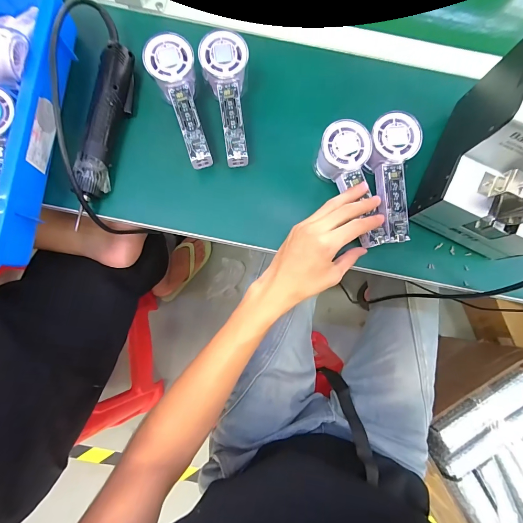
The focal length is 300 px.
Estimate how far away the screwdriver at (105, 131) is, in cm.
37.1
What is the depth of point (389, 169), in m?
0.346
